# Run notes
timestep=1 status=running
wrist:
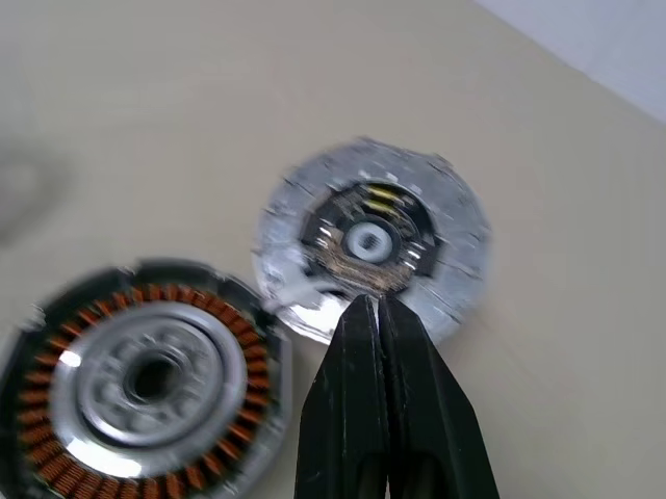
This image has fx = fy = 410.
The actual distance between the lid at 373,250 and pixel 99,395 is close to 4 inches.
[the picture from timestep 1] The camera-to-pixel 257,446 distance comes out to 5 inches.
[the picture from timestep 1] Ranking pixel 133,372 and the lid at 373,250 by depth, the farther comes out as the lid at 373,250.
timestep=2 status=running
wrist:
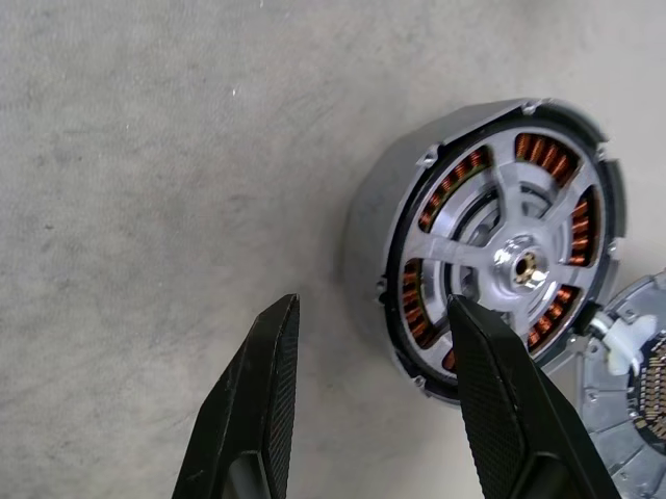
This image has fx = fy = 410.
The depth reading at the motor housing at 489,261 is 5 inches.
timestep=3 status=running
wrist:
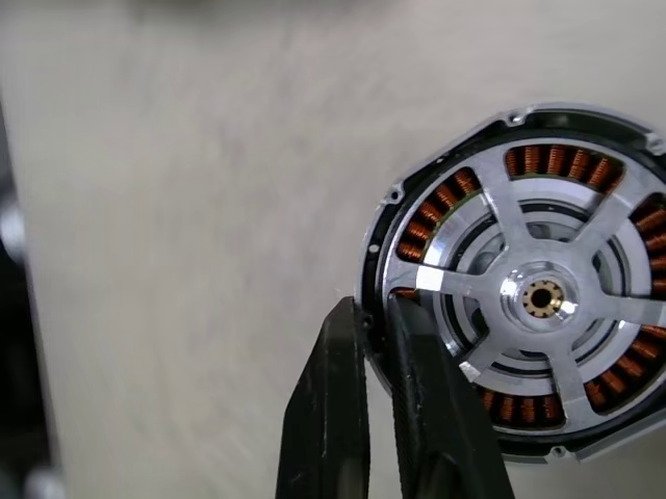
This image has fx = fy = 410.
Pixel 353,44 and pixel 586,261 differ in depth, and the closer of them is pixel 586,261.
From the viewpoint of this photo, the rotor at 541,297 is 4 inches away.
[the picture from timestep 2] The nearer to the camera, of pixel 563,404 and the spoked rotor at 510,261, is pixel 563,404.
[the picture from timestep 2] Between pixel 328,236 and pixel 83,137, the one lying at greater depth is pixel 328,236.
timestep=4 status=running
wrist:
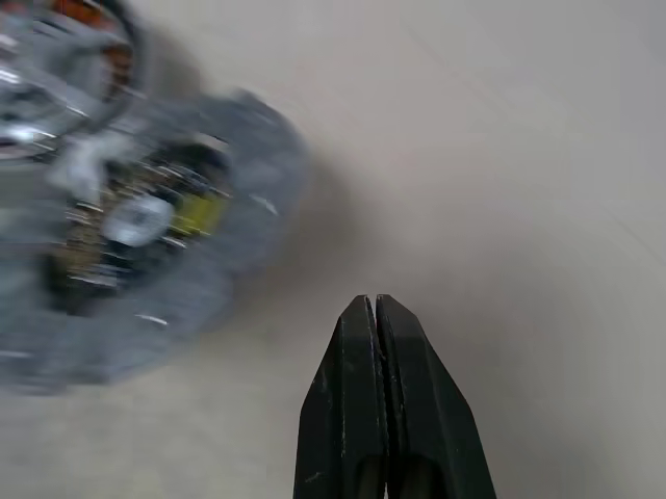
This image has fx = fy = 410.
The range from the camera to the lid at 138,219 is 4 inches.
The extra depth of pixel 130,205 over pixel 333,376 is 2 inches.
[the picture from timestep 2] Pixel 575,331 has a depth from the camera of 5 inches.
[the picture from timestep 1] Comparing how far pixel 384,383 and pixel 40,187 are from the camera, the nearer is pixel 384,383.
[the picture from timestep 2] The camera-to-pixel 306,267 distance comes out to 5 inches.
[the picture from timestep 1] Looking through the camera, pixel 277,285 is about 5 inches away.
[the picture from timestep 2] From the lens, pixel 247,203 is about 4 inches away.
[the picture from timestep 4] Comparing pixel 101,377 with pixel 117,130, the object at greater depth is pixel 117,130.
